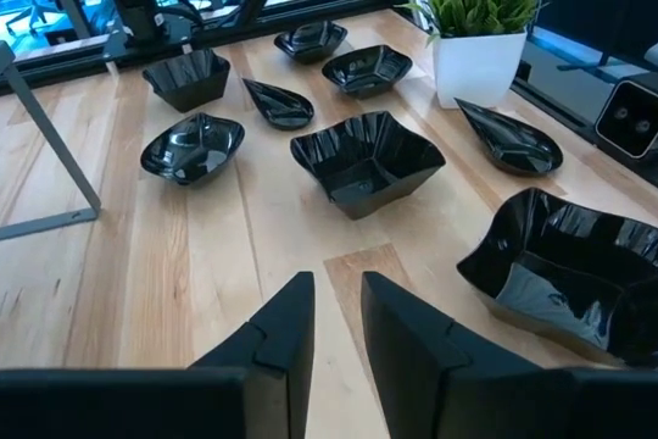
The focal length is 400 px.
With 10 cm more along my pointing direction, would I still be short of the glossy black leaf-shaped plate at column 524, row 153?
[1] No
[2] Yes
2
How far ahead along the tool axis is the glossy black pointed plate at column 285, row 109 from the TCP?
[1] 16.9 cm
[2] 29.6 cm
2
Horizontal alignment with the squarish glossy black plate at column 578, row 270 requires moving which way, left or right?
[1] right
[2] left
1
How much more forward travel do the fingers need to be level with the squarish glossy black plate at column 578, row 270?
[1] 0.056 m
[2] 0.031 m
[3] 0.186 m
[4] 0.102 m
4
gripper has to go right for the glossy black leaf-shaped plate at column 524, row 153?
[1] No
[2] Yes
2
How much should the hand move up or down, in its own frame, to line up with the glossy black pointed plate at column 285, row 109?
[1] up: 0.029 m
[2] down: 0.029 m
1
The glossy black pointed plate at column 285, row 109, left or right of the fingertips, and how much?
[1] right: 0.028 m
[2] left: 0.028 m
2
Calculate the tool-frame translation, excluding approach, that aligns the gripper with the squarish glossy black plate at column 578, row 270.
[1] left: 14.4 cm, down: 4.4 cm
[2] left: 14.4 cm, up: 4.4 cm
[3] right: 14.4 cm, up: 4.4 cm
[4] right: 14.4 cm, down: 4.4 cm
4
